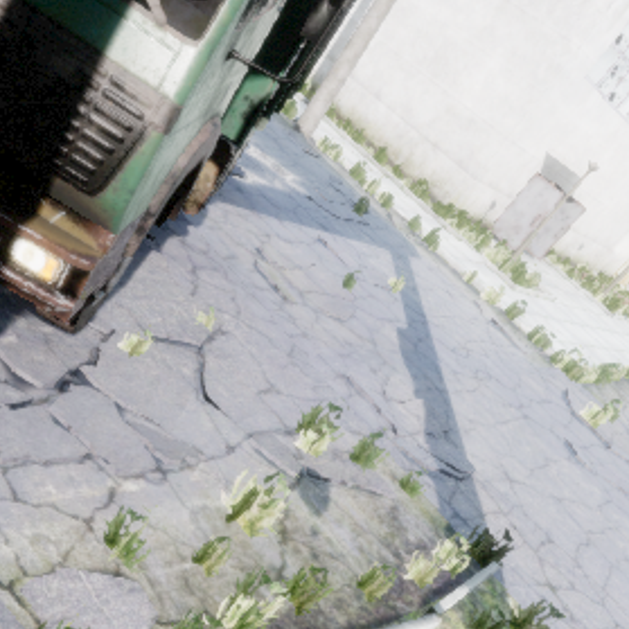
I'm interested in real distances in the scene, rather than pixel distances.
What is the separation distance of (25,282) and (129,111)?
3.53ft

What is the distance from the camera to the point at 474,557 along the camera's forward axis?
661 centimetres

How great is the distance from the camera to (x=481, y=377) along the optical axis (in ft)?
37.4

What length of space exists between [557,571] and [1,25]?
6.94m

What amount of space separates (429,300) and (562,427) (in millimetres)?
3135

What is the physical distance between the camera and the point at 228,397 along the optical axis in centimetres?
622

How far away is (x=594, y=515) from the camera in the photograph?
9.48 metres

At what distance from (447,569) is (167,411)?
278cm

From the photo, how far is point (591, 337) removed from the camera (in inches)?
817

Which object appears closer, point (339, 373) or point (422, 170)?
point (339, 373)

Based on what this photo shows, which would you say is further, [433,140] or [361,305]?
[433,140]

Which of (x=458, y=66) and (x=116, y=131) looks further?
(x=458, y=66)

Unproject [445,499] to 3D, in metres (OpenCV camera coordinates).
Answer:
(1.29, 1.89, 7.25)

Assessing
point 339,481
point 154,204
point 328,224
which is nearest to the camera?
point 154,204

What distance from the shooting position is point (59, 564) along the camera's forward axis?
3703mm

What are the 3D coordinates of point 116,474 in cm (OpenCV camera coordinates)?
(-133, 107, 458)

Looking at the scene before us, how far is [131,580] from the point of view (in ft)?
12.9

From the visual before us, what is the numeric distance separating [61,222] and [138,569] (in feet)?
6.67

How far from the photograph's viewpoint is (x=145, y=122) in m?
3.58

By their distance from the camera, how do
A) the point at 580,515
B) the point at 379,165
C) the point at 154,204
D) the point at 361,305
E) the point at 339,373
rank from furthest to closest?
the point at 379,165
the point at 361,305
the point at 580,515
the point at 339,373
the point at 154,204

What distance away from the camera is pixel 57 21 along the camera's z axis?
136 inches

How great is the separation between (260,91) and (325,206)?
7.92m

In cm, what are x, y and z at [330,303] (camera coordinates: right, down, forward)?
(17, -10, 991)
